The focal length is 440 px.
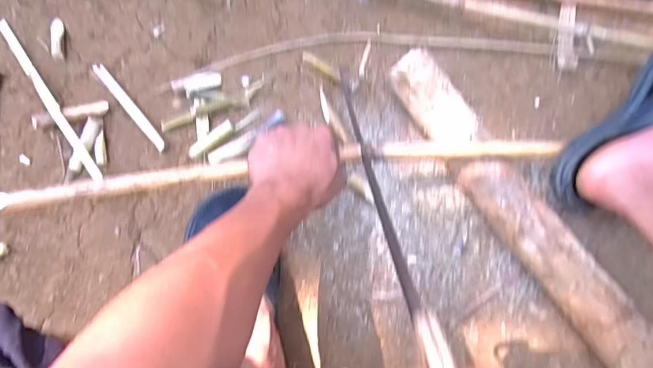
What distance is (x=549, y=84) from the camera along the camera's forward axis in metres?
0.585

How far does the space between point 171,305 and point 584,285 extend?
452mm

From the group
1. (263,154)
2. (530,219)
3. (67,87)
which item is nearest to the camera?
(263,154)

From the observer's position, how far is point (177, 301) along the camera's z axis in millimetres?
232

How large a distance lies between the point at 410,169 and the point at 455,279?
14.8cm

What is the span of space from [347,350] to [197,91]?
0.367 metres

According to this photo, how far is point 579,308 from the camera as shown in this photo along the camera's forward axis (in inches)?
19.37

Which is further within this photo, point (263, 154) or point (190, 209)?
point (190, 209)

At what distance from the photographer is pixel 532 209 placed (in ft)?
1.637

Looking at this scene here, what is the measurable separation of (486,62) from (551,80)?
88 mm

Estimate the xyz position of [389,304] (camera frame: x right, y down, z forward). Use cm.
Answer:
(7.6, 14.6, 53.4)

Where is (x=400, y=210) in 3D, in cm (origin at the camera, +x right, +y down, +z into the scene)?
(9.2, 3.4, 55.0)

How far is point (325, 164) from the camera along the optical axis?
1.369 feet

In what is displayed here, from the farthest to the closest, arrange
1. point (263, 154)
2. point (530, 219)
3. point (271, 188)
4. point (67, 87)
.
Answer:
point (67, 87) → point (530, 219) → point (263, 154) → point (271, 188)

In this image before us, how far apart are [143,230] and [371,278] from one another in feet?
0.933

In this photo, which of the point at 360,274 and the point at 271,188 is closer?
the point at 271,188

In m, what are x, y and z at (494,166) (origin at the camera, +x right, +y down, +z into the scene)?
(0.193, -0.020, 0.505)

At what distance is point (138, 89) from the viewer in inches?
21.67

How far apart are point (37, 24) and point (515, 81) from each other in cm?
62.6

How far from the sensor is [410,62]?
0.516m

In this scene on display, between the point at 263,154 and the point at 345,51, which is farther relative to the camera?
the point at 345,51

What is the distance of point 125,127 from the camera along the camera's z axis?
54.5 cm

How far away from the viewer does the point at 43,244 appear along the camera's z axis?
0.529m
